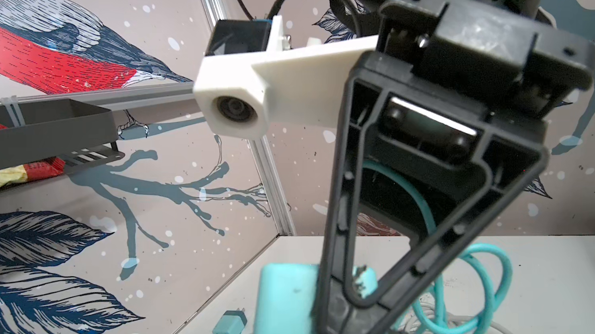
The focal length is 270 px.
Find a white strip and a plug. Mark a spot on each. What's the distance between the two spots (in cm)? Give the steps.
White strip: pixel (417, 109), depth ≈ 8.3 cm
Plug: pixel (228, 329), depth ≈ 44.9 cm
Difference in the image plane ≈ 28.5 cm
Depth difference = 44.9 - 8.3 = 36.6 cm
Total distance = sqrt(difference in the image plane^2 + depth difference^2) = sqrt(28.5^2 + 36.6^2) = 46.4 cm
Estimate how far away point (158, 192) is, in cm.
55.7
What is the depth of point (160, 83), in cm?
56.6
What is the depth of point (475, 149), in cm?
8.1
